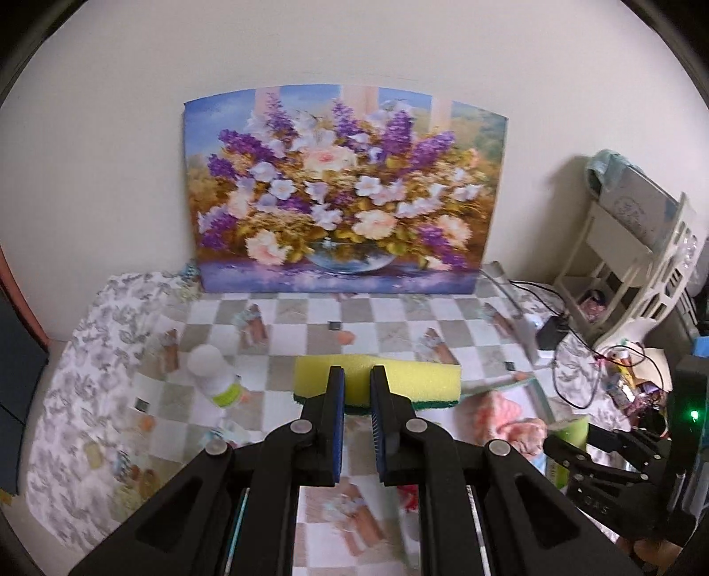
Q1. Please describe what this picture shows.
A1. A black gripper holds a yellow and green sponge above a table with a patterned cloth, while a floral painting stands against the wall behind and another robotic device is visible on the right.

Q2. What is the depth value of the white bottle seen at (215, 375), in mm?
A2. 303

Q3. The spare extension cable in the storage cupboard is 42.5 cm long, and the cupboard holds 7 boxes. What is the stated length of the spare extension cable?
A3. The spare extension cable is stated to be 42.5 cm long.

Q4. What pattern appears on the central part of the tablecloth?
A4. Grey and white checks.

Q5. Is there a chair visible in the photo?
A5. Yes, a white chair.

